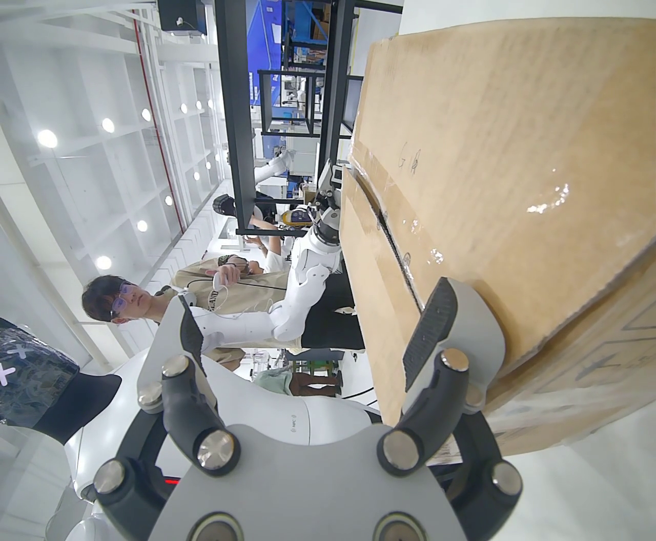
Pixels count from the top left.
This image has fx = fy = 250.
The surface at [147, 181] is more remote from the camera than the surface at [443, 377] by 4.19 m.
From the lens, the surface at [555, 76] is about 0.06 m away.
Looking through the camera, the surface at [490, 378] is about 0.08 m away.
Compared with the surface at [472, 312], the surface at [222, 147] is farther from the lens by 5.52 m.
